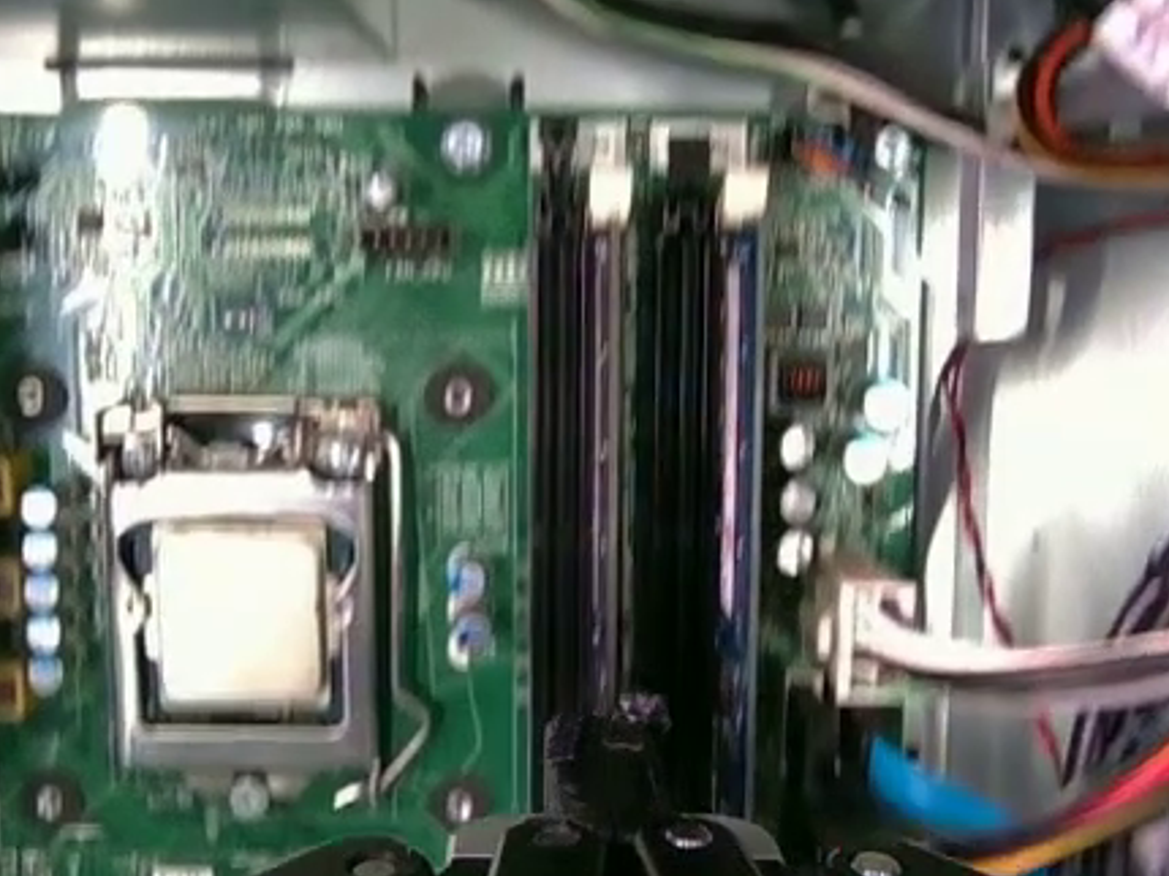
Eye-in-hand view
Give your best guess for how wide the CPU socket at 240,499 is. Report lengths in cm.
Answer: 4.6 cm
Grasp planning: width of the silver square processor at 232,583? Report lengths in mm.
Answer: 31 mm
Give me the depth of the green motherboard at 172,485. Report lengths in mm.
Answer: 186 mm
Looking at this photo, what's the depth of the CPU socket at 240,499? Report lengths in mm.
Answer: 186 mm
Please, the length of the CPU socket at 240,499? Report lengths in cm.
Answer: 6.6 cm
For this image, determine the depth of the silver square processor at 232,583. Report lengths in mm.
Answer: 186 mm
